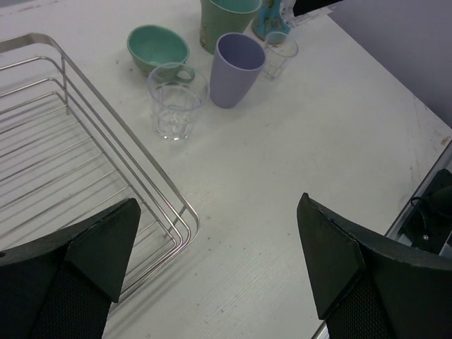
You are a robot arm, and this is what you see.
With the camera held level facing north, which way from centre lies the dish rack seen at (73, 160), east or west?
west
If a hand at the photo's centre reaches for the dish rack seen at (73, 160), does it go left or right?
left
